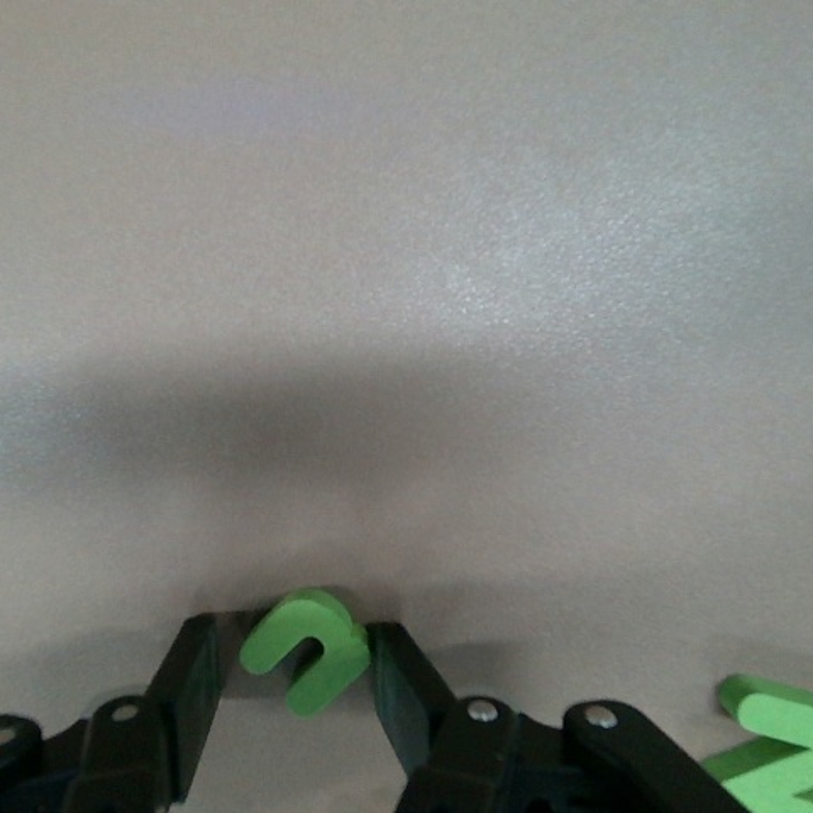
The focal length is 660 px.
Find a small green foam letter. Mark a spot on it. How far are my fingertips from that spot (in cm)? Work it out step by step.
Where the fingertips would meet: at (301, 647), depth ~ 16.4 cm
Small green foam letter: at (309, 613), depth ~ 14.2 cm
Forward = object depth - fingertip depth = 14.2 - 16.4 = -2.2 cm
Right of the fingertips ~ 0.3 cm
Down from the fingertips ~ -1.5 cm
Total distance = sqrt(forward**2 + right**2 + down**2) = sqrt((-2.2)**2 + 0.3**2 + (-1.5)**2) = 2.7 cm
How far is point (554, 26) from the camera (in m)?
0.133
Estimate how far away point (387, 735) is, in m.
0.152
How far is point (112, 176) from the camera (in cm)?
14.5
